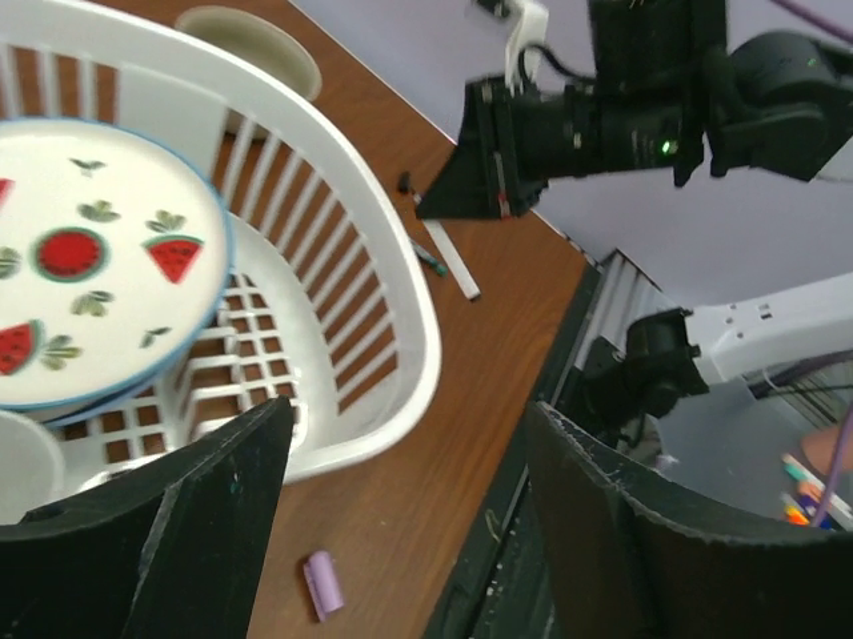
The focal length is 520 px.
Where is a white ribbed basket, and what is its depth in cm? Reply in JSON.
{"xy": [401, 306], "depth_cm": 35.2}
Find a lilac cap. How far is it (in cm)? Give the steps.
Pixel: (323, 583)
Edge pixels: (313, 552), (331, 612)
Apparent size = √((331 - 313)² + (612 - 552)²) = 63 px
True size ≈ 4.1 cm
Distance from the camera = focal length × true size / apparent size = 520 × 4.1 / 63 = 33.8 cm
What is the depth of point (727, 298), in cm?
77.8
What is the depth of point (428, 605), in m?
0.408
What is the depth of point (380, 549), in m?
0.411
